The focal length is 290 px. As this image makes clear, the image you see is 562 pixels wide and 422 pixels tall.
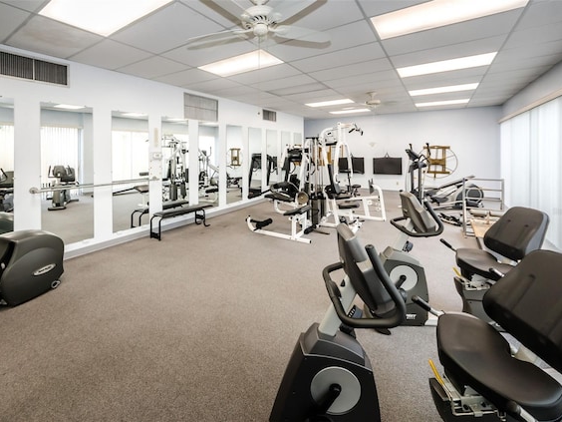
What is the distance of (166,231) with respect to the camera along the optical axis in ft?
17.8

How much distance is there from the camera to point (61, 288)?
3.03m

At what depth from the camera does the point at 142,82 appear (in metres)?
4.93

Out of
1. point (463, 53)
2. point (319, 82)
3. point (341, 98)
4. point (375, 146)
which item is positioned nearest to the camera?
point (463, 53)

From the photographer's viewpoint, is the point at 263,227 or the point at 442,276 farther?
the point at 263,227

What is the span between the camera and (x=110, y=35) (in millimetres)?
3140

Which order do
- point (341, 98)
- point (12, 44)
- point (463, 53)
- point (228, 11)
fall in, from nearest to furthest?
point (228, 11)
point (12, 44)
point (463, 53)
point (341, 98)

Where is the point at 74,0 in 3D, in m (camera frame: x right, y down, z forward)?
(-1.81, -1.84, 2.49)

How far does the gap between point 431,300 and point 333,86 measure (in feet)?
14.5

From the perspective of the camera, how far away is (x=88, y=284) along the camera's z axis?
315cm

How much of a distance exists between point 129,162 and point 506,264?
5974 millimetres

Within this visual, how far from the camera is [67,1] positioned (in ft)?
8.18

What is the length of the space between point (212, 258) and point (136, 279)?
1.04m

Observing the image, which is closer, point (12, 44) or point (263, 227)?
point (12, 44)

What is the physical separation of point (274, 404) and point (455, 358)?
35.1 inches

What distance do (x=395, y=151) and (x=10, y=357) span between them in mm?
10585

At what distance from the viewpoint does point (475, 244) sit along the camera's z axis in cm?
471

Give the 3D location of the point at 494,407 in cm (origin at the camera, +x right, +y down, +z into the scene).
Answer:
(94, 87, 134)

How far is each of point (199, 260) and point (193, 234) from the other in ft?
4.63

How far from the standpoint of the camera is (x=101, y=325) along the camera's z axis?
239 cm

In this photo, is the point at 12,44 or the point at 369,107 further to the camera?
the point at 369,107

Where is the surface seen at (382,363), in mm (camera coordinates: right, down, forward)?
(684, 1037, 2028)

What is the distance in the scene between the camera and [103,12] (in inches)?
107
